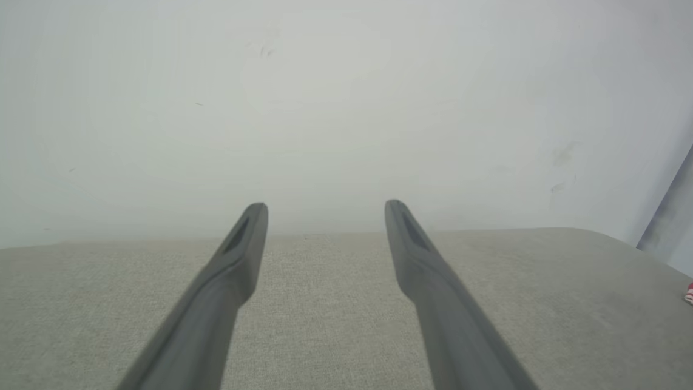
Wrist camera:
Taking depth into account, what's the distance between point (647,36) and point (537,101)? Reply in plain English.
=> As the crow flies, point (647,36) to point (537,101) is 33.5 cm.
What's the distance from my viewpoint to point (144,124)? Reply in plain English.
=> The camera sees point (144,124) at a depth of 47.0 cm.
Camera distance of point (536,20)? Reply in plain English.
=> Point (536,20) has a depth from the camera of 58.1 cm.
